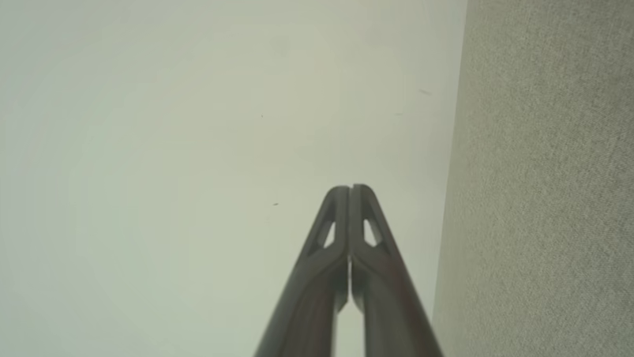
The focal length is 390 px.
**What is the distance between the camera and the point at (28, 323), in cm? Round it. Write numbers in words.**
sixty-five centimetres

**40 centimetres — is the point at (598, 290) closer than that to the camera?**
yes

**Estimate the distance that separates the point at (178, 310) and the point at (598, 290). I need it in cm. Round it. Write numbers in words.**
sixty-one centimetres

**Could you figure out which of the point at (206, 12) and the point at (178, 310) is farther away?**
the point at (178, 310)

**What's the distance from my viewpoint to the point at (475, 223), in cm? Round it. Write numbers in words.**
thirty-six centimetres

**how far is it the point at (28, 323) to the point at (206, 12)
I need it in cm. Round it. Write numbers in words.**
fifty-six centimetres

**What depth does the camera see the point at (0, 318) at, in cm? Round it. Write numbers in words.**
sixty-four centimetres

